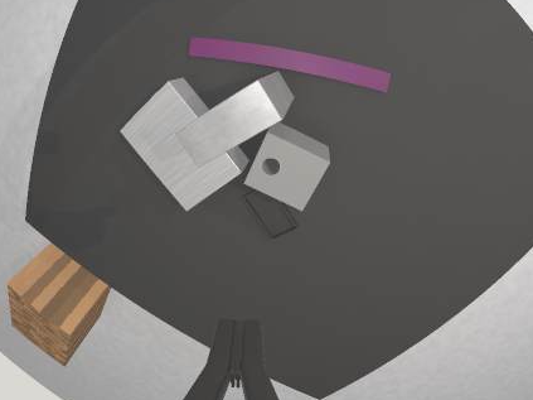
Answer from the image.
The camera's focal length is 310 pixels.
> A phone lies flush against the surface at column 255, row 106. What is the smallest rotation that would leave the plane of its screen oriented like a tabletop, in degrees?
0
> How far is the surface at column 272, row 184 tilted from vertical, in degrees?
90
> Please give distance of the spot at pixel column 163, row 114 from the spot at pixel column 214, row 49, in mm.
109
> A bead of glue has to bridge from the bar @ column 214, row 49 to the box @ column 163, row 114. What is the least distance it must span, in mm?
33
